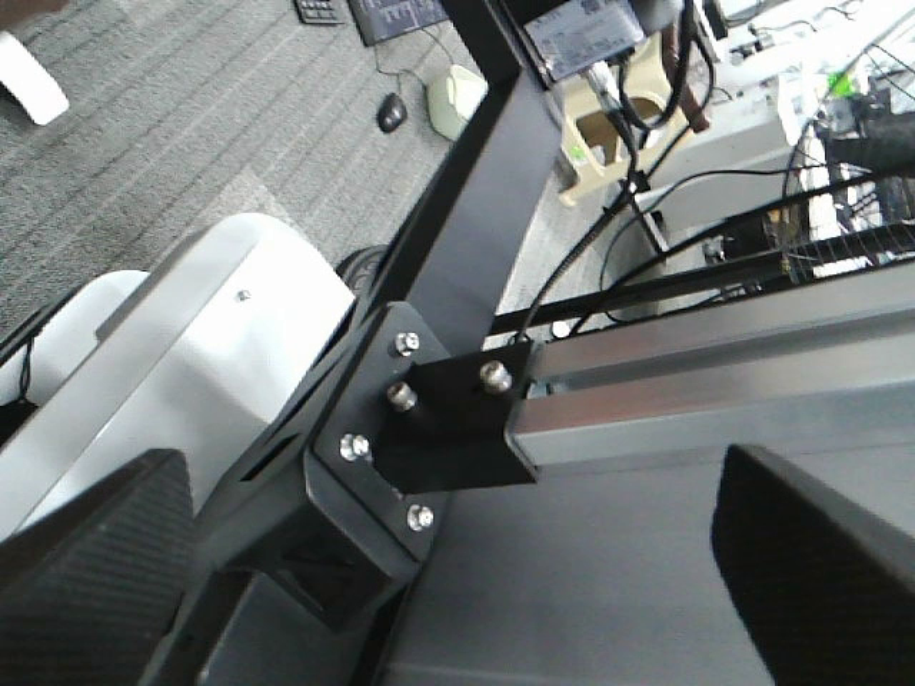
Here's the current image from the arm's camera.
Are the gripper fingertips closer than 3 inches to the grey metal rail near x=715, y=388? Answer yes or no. no
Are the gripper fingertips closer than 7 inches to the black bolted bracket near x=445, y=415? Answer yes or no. yes
